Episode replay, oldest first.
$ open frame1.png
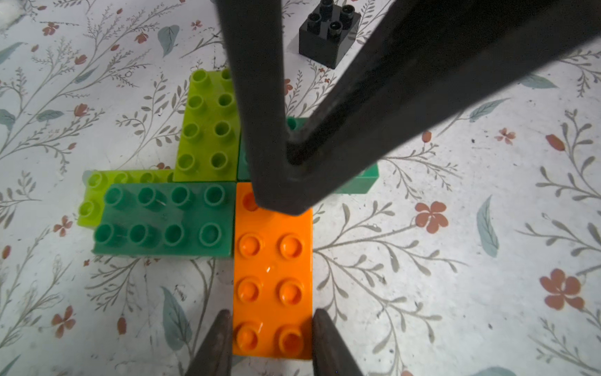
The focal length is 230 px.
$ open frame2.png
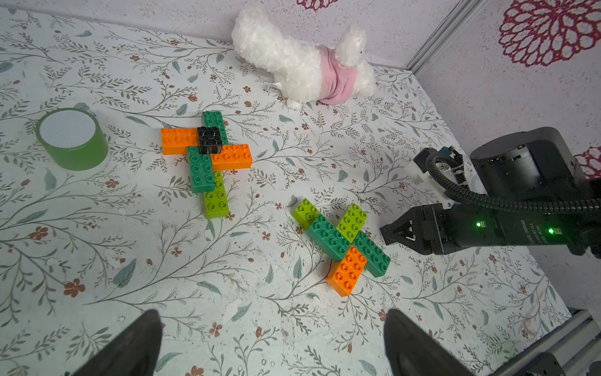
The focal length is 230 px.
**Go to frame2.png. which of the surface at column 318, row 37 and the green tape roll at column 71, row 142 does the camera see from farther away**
the surface at column 318, row 37

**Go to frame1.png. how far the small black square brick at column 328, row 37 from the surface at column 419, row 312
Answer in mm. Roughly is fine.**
about 154 mm

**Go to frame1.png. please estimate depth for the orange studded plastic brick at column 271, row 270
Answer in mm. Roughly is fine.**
about 85 mm

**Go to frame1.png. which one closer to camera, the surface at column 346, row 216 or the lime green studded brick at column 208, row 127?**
the lime green studded brick at column 208, row 127

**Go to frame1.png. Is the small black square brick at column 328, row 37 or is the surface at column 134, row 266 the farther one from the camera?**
the small black square brick at column 328, row 37

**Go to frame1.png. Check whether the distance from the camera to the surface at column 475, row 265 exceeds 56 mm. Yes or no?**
yes

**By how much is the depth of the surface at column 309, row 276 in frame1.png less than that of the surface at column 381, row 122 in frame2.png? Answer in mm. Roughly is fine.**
533 mm

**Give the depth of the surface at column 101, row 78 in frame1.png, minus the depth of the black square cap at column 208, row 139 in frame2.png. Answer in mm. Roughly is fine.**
-153 mm

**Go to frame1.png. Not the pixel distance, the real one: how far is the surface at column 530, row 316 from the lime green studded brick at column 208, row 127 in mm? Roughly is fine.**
about 170 mm

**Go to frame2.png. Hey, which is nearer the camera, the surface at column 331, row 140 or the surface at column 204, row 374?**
the surface at column 204, row 374

